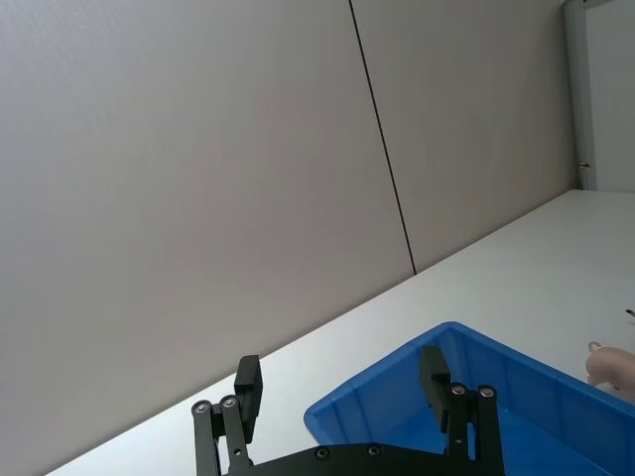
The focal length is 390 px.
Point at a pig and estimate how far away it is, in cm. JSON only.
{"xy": [609, 364], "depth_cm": 31.9}
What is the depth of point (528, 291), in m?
0.520
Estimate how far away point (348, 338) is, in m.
0.532
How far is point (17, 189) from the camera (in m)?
0.393
